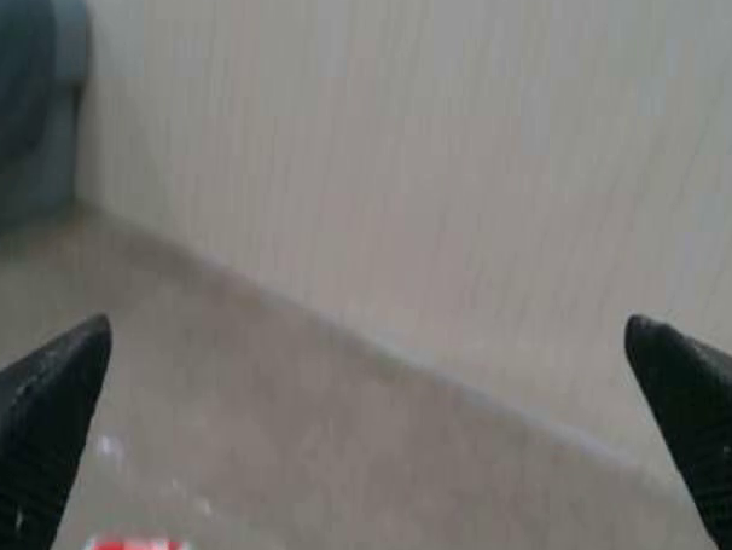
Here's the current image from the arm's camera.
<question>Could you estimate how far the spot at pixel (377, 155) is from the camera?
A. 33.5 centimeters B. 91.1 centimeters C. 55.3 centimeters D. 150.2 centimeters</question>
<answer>B.</answer>
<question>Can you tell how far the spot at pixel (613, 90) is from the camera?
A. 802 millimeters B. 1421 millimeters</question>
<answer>A.</answer>
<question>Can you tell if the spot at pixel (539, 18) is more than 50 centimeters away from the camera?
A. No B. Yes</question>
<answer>B.</answer>
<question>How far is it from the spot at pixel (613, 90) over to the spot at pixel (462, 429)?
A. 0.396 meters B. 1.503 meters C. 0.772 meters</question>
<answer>A.</answer>
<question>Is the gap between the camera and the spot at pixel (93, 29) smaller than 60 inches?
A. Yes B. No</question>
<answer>A.</answer>
